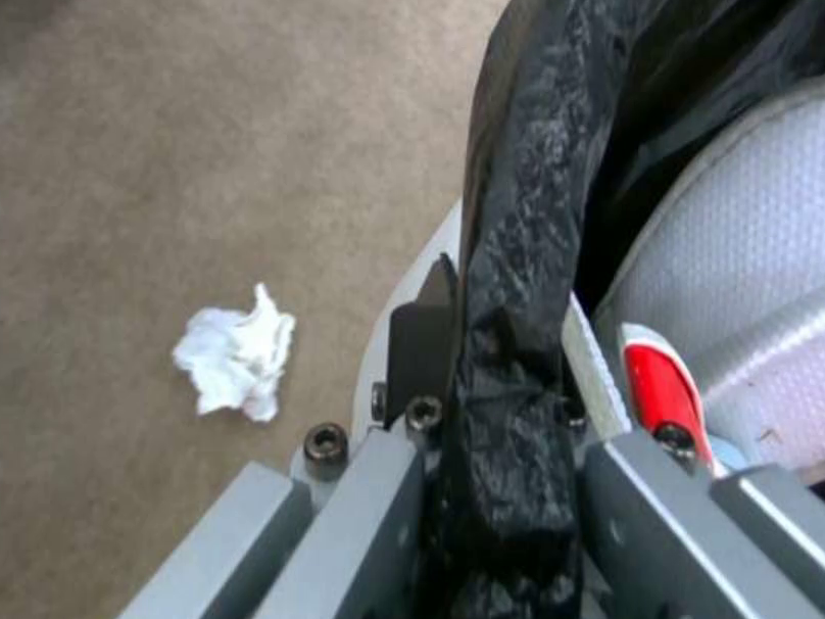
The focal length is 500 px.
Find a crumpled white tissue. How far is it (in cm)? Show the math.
Pixel: (233, 364)
Endpoints: (180, 338), (286, 360)
Apparent size = sqrt((286 - 180)^2 + (360 - 338)^2) = 108 px
Real size ≈ 9.1 cm
Distance = focal length * real size / apparent size = 500 * 9.1 / 108 = 42.1 cm
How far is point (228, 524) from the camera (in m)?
0.075
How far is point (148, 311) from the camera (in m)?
0.450
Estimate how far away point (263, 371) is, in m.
0.447
